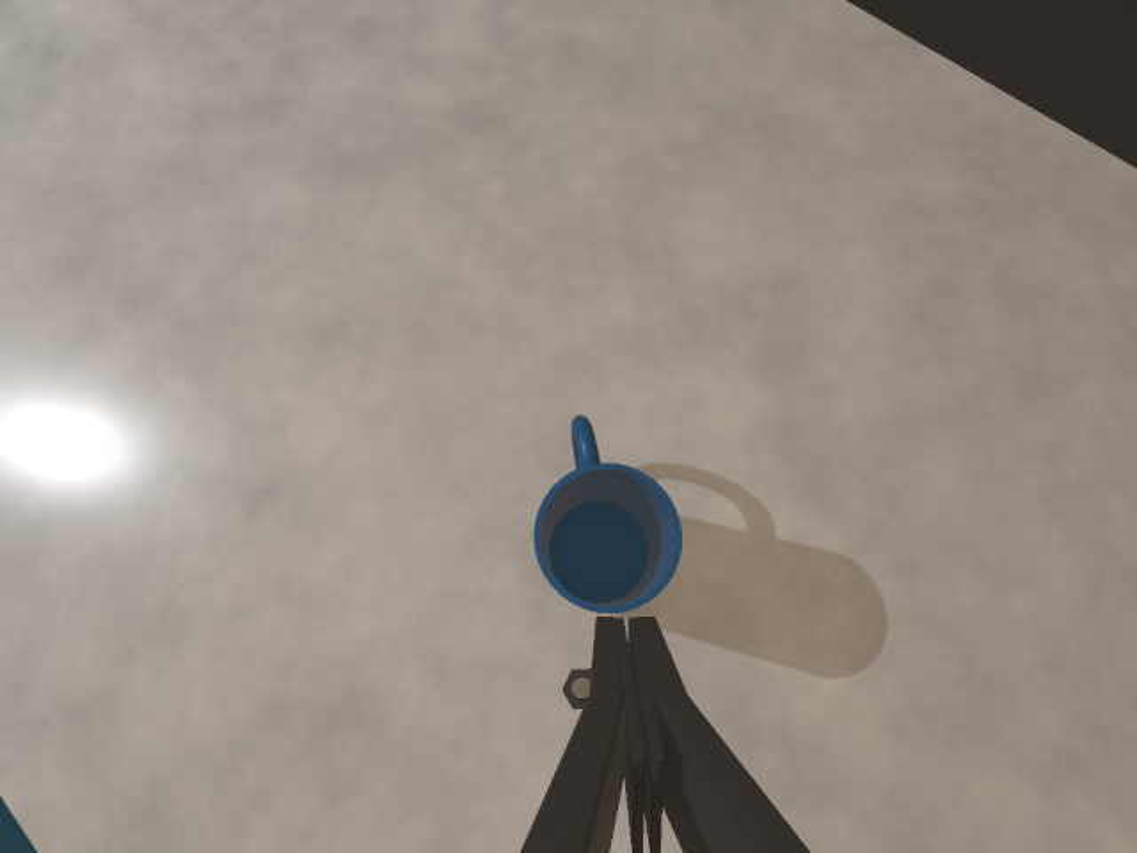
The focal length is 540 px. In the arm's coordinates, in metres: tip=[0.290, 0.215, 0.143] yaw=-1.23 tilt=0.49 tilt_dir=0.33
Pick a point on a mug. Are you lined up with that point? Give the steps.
Mug: pixel (606, 532)
Where the gripper would land: (590, 614)
Gap right in the image ≈ 0.010 m
Gap up in the image ≈ 0.049 m
Image right, in the arm's axes = (cos(yaw), sin(yaw)) = (cos(-1.23), sin(-1.23)) = (0.334, -0.942)
Image up, in the arm's axes = (-sin(yaw), cos(yaw)) = (0.942, 0.334)
Move = gap right × image right + gap up × image up = 0.010 × (0.334, -0.942) + 0.049 × (0.942, 0.334) = (0.049, 0.007) m
Goal = tip + move = (0.290, 0.215) + (0.049, 0.007) = (0.339, 0.222) m
Length of the move = √(0.049² + 0.007²) = 0.049 m
Lined up (within 0.02 m)? 0.049 ≥ 0.02, so no
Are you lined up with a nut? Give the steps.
Nut: pixel (569, 683)
Where the gripper would land: (590, 614)
Gap right in the image ≈ -0.013 m
Gap up in the image ≈ -0.036 m
Image right, in the arm's axes = (cos(yaw), sin(yaw)) = (cos(-1.23), sin(-1.23)) = (0.334, -0.942)
Image up, in the arm's axes = (-sin(yaw), cos(yaw)) = (0.942, 0.334)
Move = gap right × image right + gap up × image up = -0.013 × (0.334, -0.942) + (-0.036) × (0.942, 0.334) = (-0.038, 0.000) m
Goal = tip + move = (0.290, 0.215) + (-0.038, 0.000) = (0.252, 0.215) m
Length of the move = √((-0.038)² + 0.000²) = 0.038 m
Lined up (within 0.02 m)? 0.038 ≥ 0.02, so no
